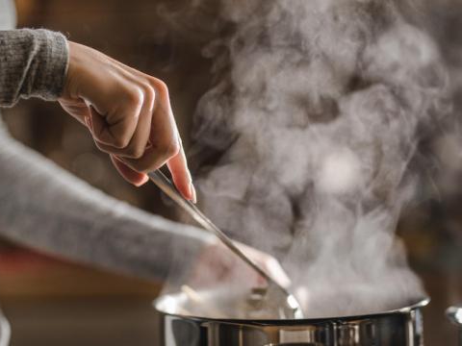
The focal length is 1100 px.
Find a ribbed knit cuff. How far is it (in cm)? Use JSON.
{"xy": [48, 64], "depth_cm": 95.9}
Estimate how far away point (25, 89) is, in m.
0.968
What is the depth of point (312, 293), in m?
1.152
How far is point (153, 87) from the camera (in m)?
1.004
